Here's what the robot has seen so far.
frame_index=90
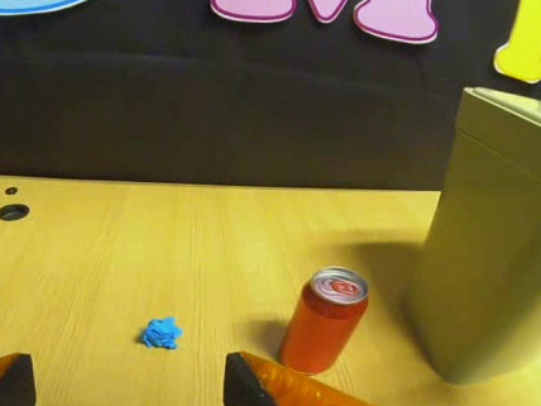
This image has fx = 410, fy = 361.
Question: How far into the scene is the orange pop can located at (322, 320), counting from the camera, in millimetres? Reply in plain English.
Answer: The orange pop can located at (322, 320) lies at roughly 340 mm from the camera.

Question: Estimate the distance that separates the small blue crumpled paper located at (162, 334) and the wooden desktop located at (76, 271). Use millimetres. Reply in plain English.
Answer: The distance separating the small blue crumpled paper located at (162, 334) and the wooden desktop located at (76, 271) is roughly 163 mm.

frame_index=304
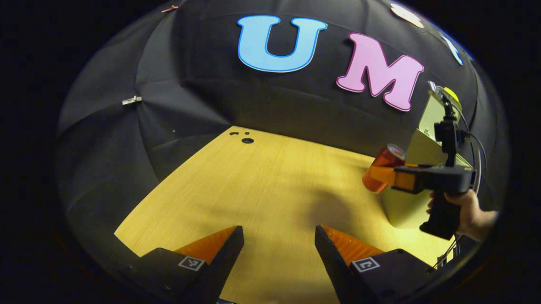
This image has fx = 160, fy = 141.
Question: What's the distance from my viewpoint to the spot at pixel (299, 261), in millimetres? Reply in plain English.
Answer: Seen from the camera, the spot at pixel (299, 261) lies at a depth of 222 mm.

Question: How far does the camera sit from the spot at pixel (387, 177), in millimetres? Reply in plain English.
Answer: Seen from the camera, the spot at pixel (387, 177) lies at a depth of 216 mm.

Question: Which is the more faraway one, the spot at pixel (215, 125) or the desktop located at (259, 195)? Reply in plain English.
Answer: Of the spot at pixel (215, 125) and the desktop located at (259, 195), the one with the larger depth is the spot at pixel (215, 125).

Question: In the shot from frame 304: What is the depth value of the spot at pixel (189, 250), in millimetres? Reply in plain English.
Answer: The spot at pixel (189, 250) appears at a camera distance of 83 mm.

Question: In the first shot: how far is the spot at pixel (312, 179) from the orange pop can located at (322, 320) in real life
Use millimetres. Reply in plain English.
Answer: The distance of the orange pop can located at (322, 320) from the spot at pixel (312, 179) is about 416 mm.

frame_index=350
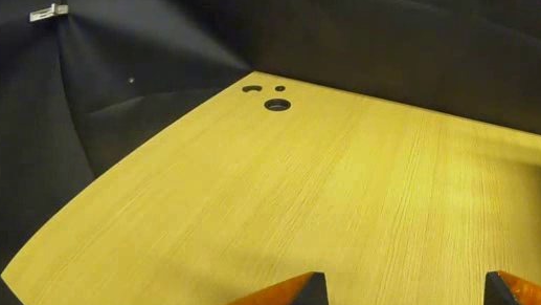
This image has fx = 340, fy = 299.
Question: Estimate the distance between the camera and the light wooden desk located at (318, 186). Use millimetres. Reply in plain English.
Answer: The camera's distance to the light wooden desk located at (318, 186) comes out to 478 mm.

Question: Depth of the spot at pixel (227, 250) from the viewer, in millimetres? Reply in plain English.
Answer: The spot at pixel (227, 250) has a depth from the camera of 382 mm.

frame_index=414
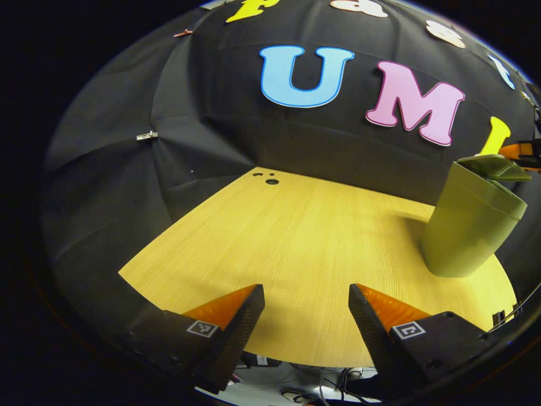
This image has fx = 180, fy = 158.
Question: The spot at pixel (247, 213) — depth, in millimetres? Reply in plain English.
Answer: Looking through the camera, the spot at pixel (247, 213) is about 528 mm away.

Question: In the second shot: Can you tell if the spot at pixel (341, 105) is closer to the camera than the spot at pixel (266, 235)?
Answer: no

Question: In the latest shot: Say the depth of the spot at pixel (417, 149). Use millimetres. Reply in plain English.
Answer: The spot at pixel (417, 149) lies at roughly 477 mm from the camera.

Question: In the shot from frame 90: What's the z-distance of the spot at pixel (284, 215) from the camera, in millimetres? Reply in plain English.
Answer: The spot at pixel (284, 215) lies at roughly 664 mm from the camera.

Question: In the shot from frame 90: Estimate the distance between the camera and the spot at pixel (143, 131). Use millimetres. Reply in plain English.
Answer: The spot at pixel (143, 131) appears at a camera distance of 592 mm.

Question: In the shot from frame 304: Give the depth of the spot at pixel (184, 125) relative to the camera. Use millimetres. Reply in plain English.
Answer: The spot at pixel (184, 125) lies at roughly 657 mm from the camera.

